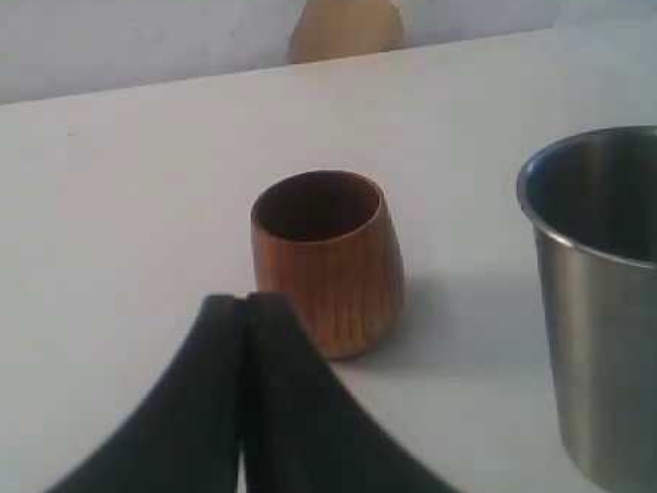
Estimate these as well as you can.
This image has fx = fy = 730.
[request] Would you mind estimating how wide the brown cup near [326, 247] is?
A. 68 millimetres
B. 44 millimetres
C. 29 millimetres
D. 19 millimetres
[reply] A
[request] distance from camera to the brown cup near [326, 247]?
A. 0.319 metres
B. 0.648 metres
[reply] A
